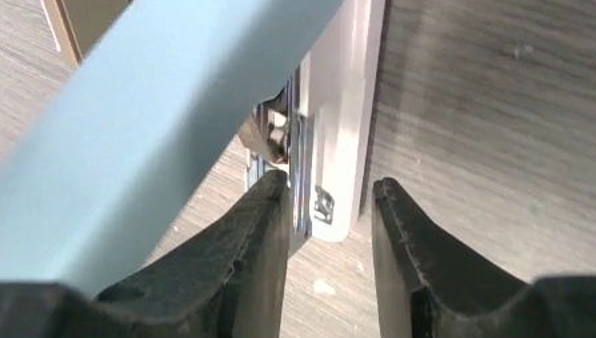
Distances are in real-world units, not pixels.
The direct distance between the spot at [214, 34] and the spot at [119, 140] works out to 2.5 cm.
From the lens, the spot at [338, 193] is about 17.3 cm away.
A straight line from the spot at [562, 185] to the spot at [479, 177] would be 2.2 cm long.
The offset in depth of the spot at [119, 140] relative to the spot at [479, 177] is -4.9 cm.
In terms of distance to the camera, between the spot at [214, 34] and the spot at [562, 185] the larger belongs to the spot at [562, 185].
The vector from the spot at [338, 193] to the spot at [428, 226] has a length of 6.9 cm.
